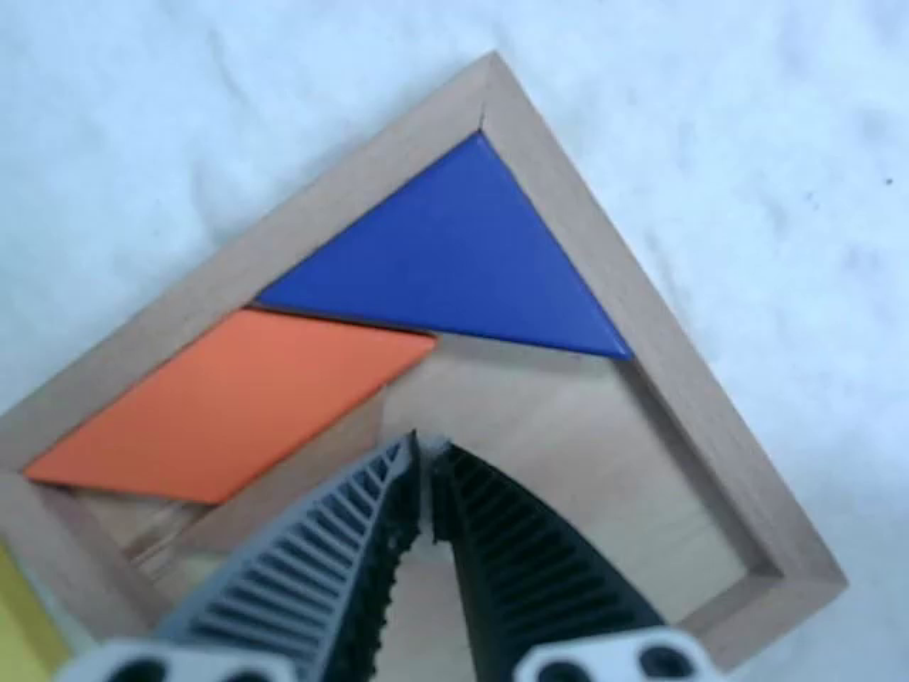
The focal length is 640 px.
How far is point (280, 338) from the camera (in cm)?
10.6
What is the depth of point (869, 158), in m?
0.105
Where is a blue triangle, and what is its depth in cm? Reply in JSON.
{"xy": [456, 255], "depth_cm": 10.4}
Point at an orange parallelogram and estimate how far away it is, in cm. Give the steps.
Location: (266, 380)
Opposite edges: (187, 347), (272, 465)
Size in pixels = sqrt((272 - 187)**2 + (465 - 347)**2) = 145 px
Real size ~ 2.5 cm
Distance = focal length * real size / size in pixels = 640 * 2.5 / 145 = 11.0 cm
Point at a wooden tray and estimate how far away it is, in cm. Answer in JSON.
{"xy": [639, 448], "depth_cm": 11.7}
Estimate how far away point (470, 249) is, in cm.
10.4
